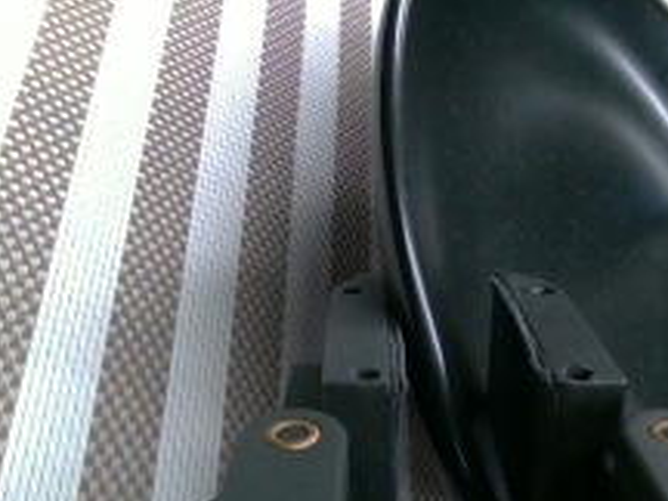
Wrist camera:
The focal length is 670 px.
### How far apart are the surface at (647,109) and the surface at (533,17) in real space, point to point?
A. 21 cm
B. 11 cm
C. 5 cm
C.

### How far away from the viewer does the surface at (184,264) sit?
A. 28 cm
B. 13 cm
B.

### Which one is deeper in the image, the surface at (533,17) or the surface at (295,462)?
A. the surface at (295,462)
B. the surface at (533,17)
B.

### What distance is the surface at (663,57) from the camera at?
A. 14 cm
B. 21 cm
B.

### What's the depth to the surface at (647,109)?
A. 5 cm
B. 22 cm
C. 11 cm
B.

